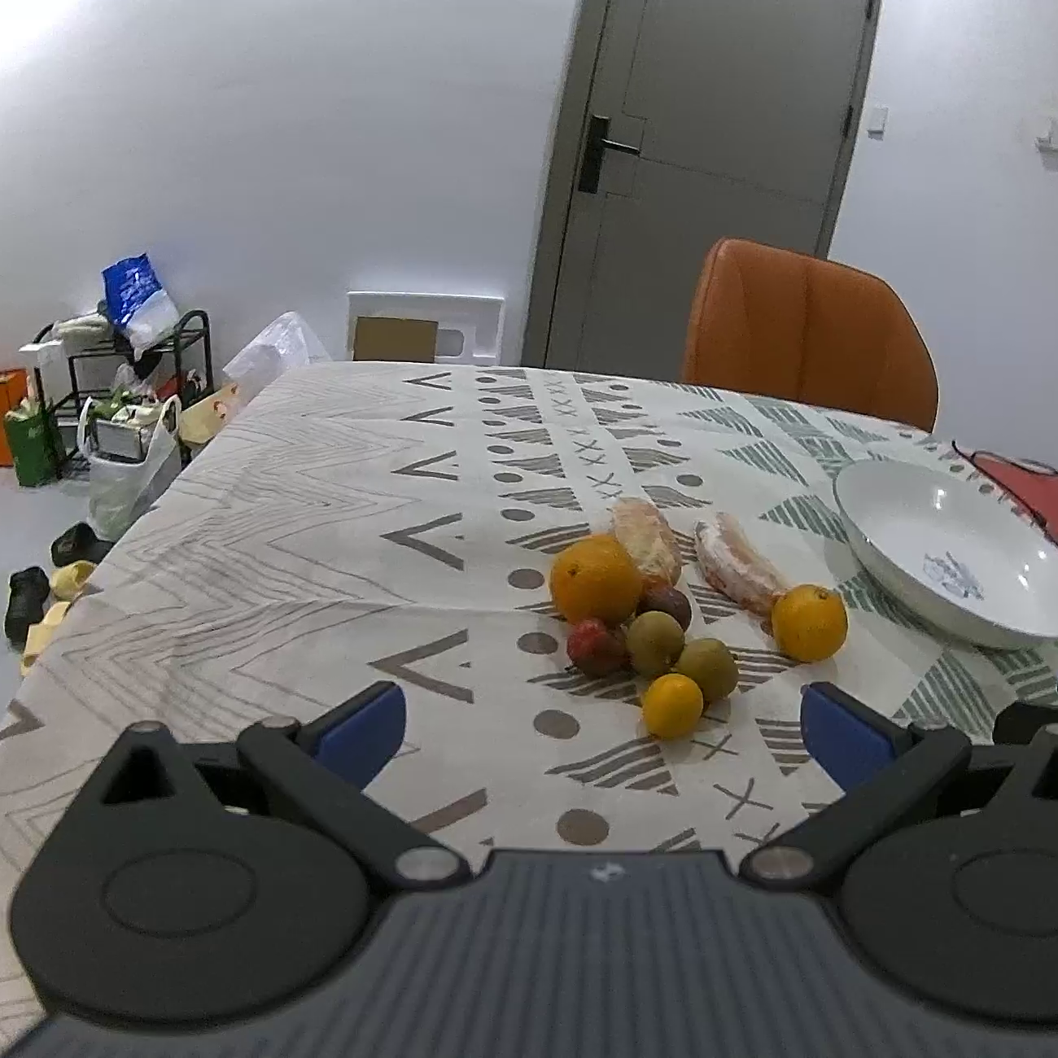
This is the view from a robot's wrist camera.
**Question:** For my lab report, what is the width of the large orange @ (596, 578)?
**Answer:** 1.6 inches

**Question:** How far should the jaws open to grab the small yellow citrus @ (673, 699)?
**Answer:** 1.0 inches

**Question:** If you measured from the camera, would the white plate @ (976, 570) or the small yellow citrus @ (673, 699) be closer?
**Answer:** the small yellow citrus

